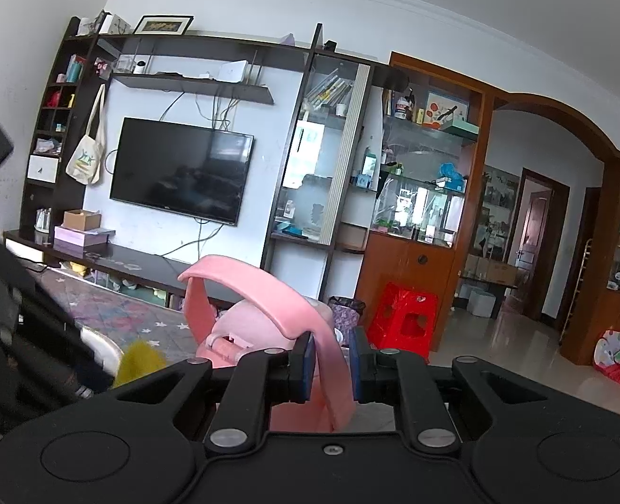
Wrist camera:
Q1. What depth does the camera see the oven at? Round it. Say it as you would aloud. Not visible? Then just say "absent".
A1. absent

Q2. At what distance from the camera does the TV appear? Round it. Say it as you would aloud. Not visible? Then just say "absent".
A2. Two hundred thirty-one centimetres.

